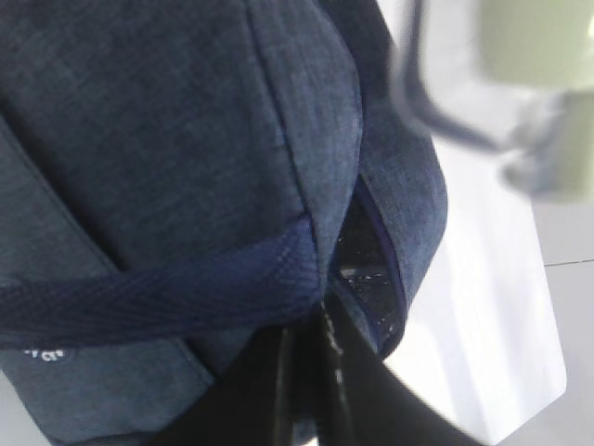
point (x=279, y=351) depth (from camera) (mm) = 96
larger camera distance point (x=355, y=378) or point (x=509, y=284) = point (x=509, y=284)
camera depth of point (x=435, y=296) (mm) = 443
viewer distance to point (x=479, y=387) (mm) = 467
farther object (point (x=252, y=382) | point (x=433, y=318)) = point (x=433, y=318)
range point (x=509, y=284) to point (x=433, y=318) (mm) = 174
